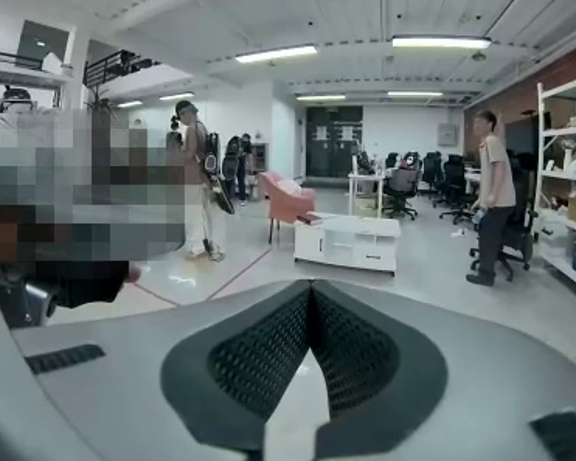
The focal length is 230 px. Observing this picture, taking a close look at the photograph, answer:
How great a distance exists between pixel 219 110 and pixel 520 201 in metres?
5.969

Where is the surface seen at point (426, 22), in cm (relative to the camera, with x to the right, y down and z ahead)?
(173.5, -254.2, 186.3)

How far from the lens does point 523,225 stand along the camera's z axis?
1.688m

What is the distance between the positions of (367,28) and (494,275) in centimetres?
336.9

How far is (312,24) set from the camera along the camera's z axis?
2.296 m

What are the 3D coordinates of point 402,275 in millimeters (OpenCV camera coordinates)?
(1078, 471, 2129)

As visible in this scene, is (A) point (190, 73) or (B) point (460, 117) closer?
(A) point (190, 73)

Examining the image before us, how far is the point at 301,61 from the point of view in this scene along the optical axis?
3.653 metres

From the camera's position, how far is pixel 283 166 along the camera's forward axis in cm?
541.9

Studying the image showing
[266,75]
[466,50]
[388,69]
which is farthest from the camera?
[266,75]

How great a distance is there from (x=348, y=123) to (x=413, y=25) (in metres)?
2.912

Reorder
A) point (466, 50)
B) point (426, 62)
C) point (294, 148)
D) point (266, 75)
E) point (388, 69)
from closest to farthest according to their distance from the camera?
point (466, 50) → point (426, 62) → point (388, 69) → point (266, 75) → point (294, 148)

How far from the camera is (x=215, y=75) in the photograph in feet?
13.525

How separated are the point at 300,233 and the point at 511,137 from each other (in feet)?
11.151

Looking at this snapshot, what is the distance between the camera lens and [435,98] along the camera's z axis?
4.183 m

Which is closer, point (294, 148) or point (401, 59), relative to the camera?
point (401, 59)

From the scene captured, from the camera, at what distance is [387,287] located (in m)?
1.958

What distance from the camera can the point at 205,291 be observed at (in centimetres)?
195.7

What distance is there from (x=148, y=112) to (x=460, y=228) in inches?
299.94

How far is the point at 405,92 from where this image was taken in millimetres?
4005

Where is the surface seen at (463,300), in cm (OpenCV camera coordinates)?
(138.6, 64.7, 164.1)

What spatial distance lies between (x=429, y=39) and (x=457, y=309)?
2.792 metres

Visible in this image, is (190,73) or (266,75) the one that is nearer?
(190,73)
